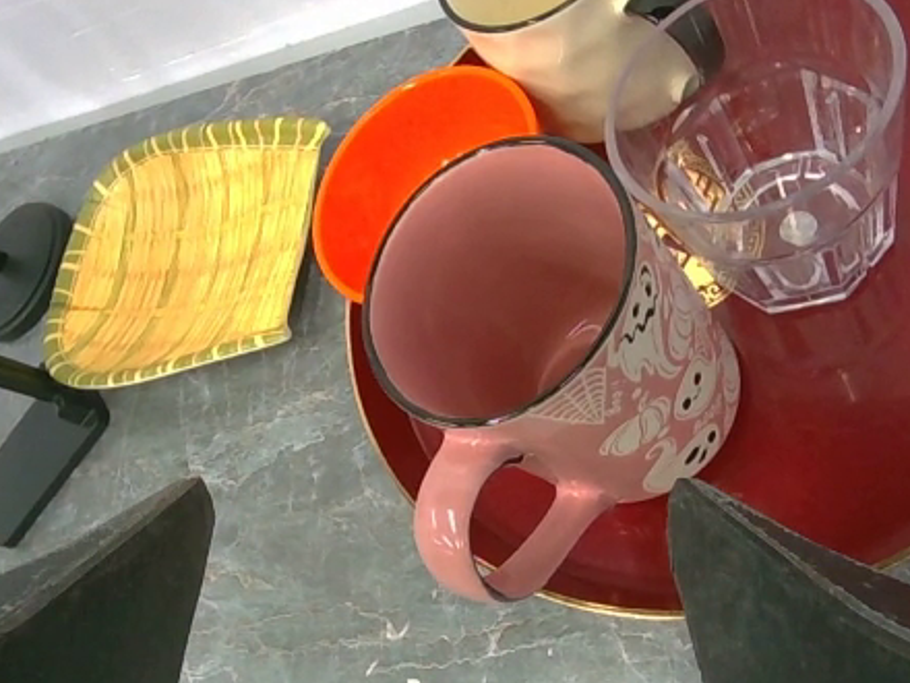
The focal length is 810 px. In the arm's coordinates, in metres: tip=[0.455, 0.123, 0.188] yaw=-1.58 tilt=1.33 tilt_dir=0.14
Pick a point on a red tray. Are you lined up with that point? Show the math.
Red tray: at (900, 404)
Where the gripper would land if it went straight down: (695, 617)
Gap right in the image ≈ 0.078 m
Gap up in the image ≈ 0.061 m
Image right, in the arm's axes = (cos(yaw), sin(yaw)) = (cos(-1.58), sin(-1.58)) = (-0.009, -1.000)
Image up, in the arm's axes = (-sin(yaw), cos(yaw)) = (1.000, -0.009)
Move = gap right · image right + gap up · image up = 0.078 · (-0.009, -1.000) + 0.061 · (1.000, -0.009) = (0.060, -0.079) m
Goal = tip + move = (0.455, 0.123) + (0.060, -0.079) = (0.515, 0.044) m
Length of the move = √(0.060² + (-0.079)²) = 0.099 m
Lined up (within 0.02 m)? 0.099 ≥ 0.02, so no
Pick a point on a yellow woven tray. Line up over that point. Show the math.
Yellow woven tray: at (189, 239)
Where the gripper would land if it went straight down: (695, 617)
Gap right in the image ≈ -0.279 m
Gap up in the image ≈ 0.251 m
Image right, in the arm's axes = (cos(yaw), sin(yaw)) = (cos(-1.58), sin(-1.58)) = (-0.009, -1.000)
Image up, in the arm's axes = (-sin(yaw), cos(yaw)) = (1.000, -0.009)
Move = gap right · image right + gap up · image up = -0.279 · (-0.009, -1.000) + 0.251 · (1.000, -0.009) = (0.254, 0.277) m
Goal = tip + move = (0.455, 0.123) + (0.254, 0.277) = (0.709, 0.400) m
Length of the move = √(0.254² + 0.277²) = 0.376 m
Lined up already (within 0.02 m)? 0.376 ≥ 0.02, so no
